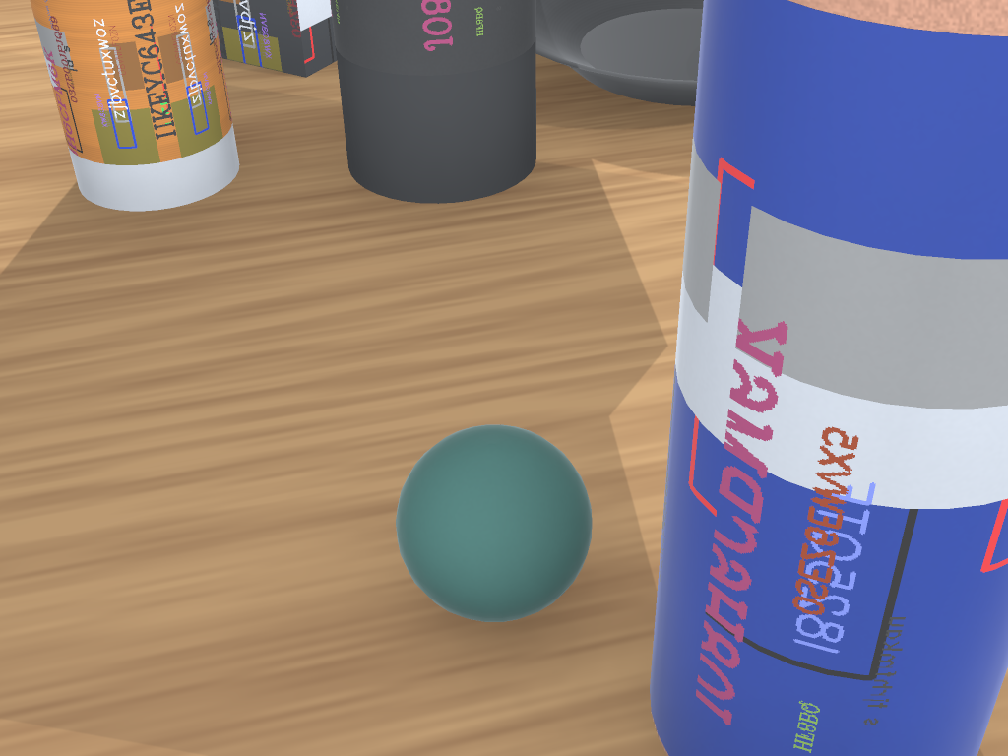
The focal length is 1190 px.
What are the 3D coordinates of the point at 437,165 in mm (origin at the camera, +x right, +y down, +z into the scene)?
(-19, -62, 347)

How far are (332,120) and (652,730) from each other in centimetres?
26.5

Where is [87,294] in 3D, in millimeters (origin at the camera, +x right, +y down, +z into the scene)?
(-112, -22, 317)

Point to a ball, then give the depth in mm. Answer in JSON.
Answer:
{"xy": [493, 523], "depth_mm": 199}

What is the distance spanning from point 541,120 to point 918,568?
0.929ft

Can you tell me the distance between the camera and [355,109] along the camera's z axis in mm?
349

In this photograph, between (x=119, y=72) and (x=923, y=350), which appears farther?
(x=119, y=72)

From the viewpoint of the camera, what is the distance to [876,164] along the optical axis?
115 mm

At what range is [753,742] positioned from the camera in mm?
170

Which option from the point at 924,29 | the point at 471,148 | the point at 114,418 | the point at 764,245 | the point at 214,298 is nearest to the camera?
the point at 924,29

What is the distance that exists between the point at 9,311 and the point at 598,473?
16.5 cm

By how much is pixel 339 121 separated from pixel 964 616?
303 mm

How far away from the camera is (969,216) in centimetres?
11.5

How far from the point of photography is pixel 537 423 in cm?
26.9

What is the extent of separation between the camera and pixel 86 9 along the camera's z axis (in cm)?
31.9

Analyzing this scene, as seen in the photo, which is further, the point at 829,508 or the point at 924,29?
the point at 829,508

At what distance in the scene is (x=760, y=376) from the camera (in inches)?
5.38

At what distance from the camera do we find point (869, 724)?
0.160m
